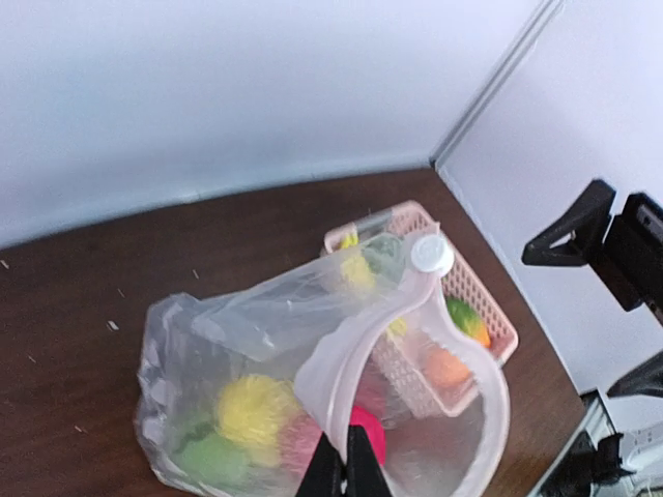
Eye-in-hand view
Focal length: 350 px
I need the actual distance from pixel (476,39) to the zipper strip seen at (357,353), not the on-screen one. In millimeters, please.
701
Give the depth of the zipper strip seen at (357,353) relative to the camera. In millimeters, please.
69
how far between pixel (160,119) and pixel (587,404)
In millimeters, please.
992
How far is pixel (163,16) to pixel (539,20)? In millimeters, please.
694
